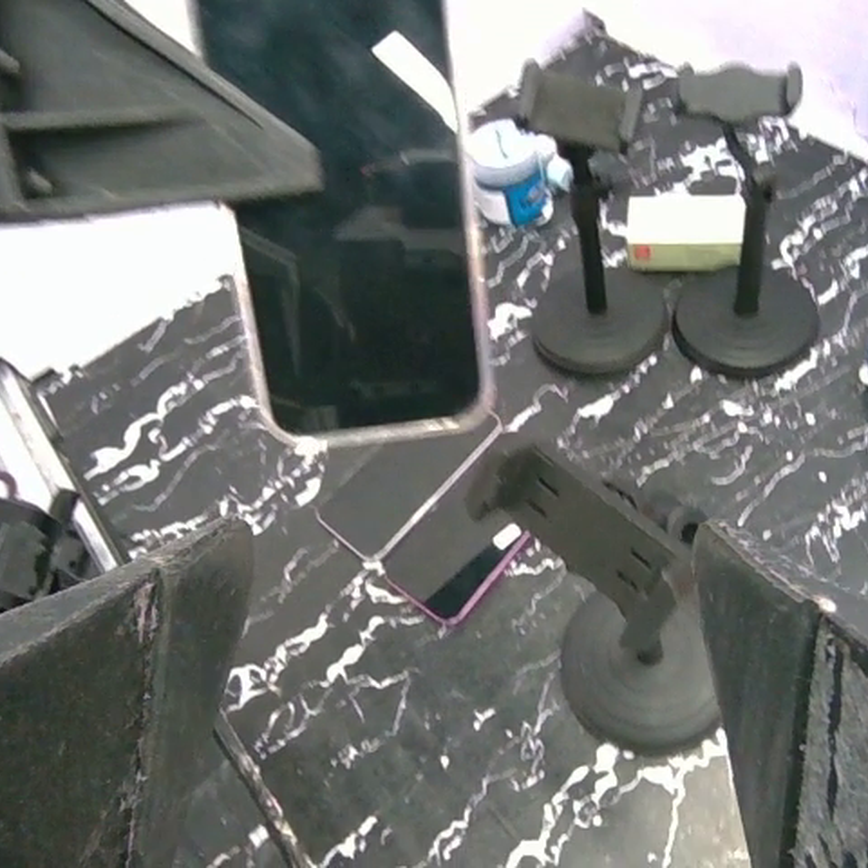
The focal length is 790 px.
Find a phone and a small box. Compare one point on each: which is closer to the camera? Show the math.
Phone: at (364, 311), depth ≈ 24.4 cm
Small box: at (682, 226), depth ≈ 64.7 cm
Compare the depths: 24.4 < 64.7
Closer to the camera: phone
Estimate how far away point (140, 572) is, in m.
0.11
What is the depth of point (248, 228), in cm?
23.2
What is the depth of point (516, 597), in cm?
53.3
